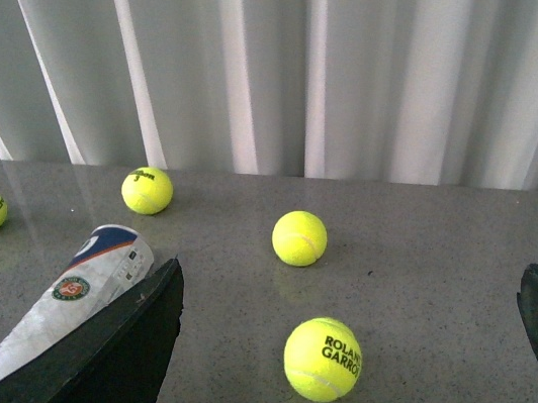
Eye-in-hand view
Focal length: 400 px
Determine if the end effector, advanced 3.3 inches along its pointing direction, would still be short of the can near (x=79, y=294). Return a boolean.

true

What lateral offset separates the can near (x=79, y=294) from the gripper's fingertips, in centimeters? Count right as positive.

-22.7

